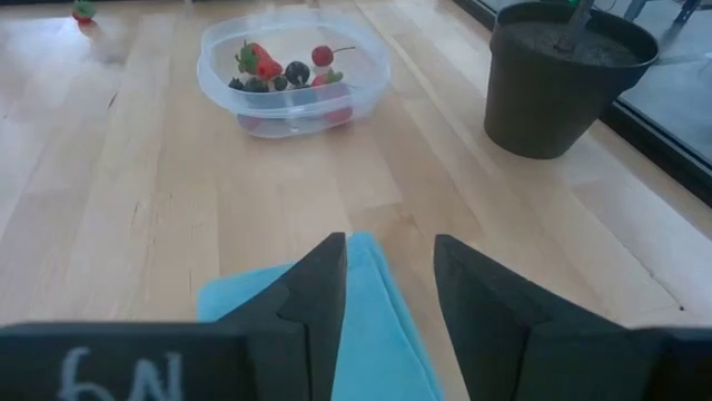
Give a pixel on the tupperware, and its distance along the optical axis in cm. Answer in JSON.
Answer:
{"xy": [294, 76], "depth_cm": 36.1}

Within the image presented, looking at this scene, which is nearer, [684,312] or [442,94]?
[684,312]

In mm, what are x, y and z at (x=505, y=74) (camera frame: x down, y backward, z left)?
(-102, -290, -119)

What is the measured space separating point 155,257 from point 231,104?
0.437ft

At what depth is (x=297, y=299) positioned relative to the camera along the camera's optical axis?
0.067 meters

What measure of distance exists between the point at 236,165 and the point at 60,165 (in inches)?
5.58

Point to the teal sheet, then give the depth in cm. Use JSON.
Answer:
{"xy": [374, 334], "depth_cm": 18.5}

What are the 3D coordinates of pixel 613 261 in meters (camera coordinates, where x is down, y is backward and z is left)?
(0.041, -0.246, -0.176)

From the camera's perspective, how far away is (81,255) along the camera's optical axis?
233mm

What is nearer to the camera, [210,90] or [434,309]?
[434,309]

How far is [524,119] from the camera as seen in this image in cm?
29.8

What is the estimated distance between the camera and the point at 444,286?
0.321 feet

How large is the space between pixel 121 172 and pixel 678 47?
10.814 feet

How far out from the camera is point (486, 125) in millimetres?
341

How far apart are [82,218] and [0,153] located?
122mm

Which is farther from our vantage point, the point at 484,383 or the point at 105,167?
the point at 105,167

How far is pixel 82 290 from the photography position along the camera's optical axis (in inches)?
8.52

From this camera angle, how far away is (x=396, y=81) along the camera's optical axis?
40.1 centimetres

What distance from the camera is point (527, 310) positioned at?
6.4cm
